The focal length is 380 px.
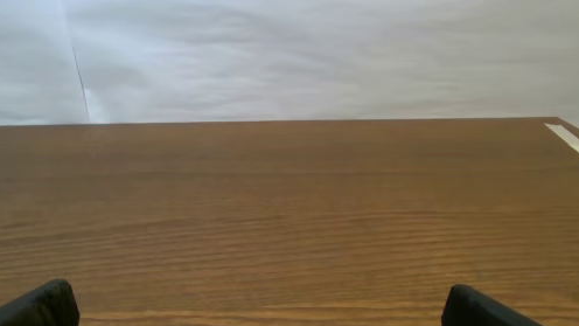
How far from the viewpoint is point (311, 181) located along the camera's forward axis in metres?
0.480

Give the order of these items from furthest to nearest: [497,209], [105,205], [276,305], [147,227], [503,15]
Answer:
[503,15] → [497,209] → [105,205] → [147,227] → [276,305]

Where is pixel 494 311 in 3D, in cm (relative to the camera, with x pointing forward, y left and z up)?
(8.3, -4.3, -3.2)

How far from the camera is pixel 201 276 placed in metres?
0.332

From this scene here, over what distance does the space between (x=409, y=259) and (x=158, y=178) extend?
1.005ft

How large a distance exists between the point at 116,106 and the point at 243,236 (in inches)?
13.98

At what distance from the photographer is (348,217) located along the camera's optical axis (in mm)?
419

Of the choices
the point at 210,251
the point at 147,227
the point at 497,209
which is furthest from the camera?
the point at 497,209

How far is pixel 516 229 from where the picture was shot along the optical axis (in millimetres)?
417

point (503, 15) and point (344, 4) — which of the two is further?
point (503, 15)

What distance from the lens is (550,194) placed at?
47.9 centimetres

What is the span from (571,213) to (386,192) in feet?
0.653

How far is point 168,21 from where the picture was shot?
21.44 inches

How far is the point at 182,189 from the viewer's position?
0.450 meters

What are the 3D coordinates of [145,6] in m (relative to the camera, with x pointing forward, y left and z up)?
(0.530, 0.202, 0.218)

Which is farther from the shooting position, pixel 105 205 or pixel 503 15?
pixel 503 15

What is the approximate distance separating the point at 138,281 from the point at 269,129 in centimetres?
34.2

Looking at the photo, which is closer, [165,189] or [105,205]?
[105,205]

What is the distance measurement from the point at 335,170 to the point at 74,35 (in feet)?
1.376

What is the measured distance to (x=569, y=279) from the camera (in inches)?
14.06

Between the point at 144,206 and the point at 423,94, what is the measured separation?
0.471m

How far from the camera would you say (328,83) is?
0.619 metres

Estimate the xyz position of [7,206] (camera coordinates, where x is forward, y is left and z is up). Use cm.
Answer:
(40.4, 32.0, -4.8)
